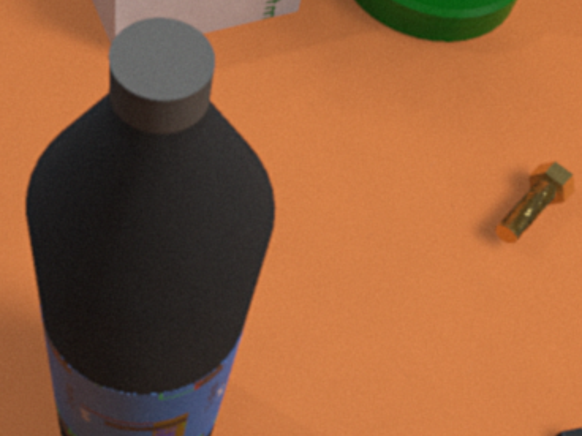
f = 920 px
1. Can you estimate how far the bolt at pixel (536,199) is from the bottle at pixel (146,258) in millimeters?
Roughly 388 millimetres.
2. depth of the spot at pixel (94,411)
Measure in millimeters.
Roughly 397 millimetres.
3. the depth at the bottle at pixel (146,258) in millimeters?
Roughly 289 millimetres.
